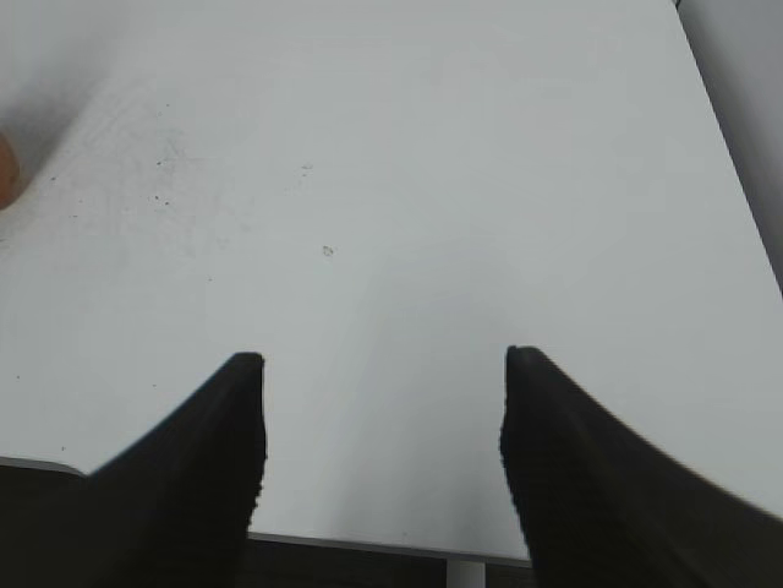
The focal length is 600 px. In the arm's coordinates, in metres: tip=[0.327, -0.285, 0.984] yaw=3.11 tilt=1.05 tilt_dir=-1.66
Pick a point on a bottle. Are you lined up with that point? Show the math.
Bottle: at (6, 172)
Spot straight below the gripper: (340, 581)
Offset right in the picture ≈ -0.237 m
Offset up in the picture ≈ 0.255 m
Picture right, in the arm's axes = (cos(yaw), sin(yaw)) = (cos(3.11), sin(3.11)) = (-1.000, 0.032)
Picture up, in the arm's axes = (-sin(yaw), cos(yaw)) = (-0.032, -1.000)
Move = offset right * picture right + offset up * picture up = -0.237 * (-1.000, 0.032) + 0.255 * (-0.032, -1.000) = (0.229, -0.263) m
New position = tip + move = (0.327, -0.285) + (0.229, -0.263) = (0.556, -0.548) m
Distance to move = sqrt(0.229^2 + (-0.263)^2) = 0.349 m
Lined up (within 0.02 m)? 0.349 >= 0.02, so no
